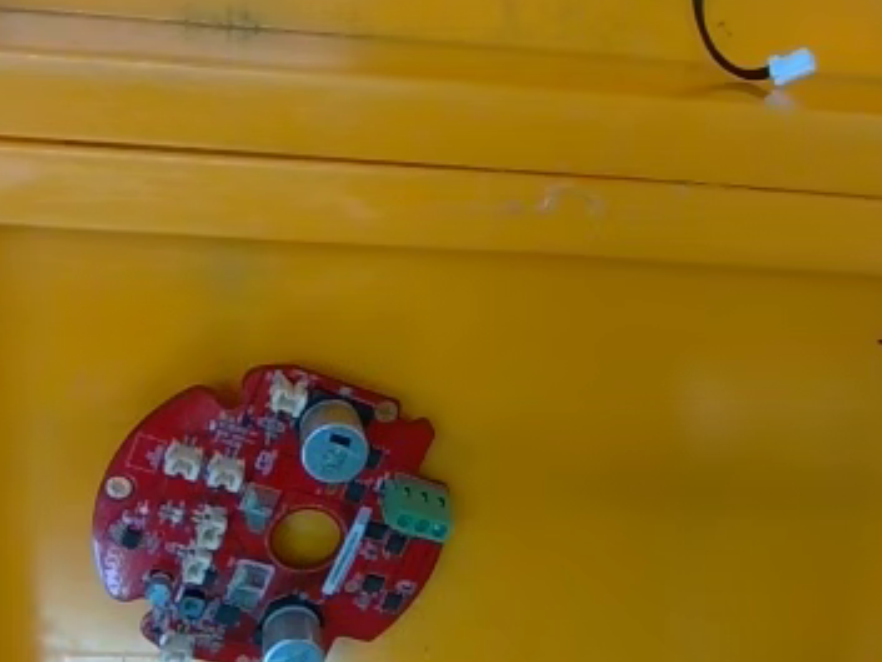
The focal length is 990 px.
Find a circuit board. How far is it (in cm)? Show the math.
Location: (193, 513)
Edge pixels: (95, 557), (424, 481)
Size in pixels = √((424 − 95)² + (557 − 481)²) = 338 px
True size ≈ 8.7 cm
Depth = focal length × true size ÷ size in pixels = 990 × 8.7 ÷ 338 = 25.5 cm
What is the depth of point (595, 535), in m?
0.278
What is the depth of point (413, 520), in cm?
25.4
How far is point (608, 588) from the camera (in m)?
0.284
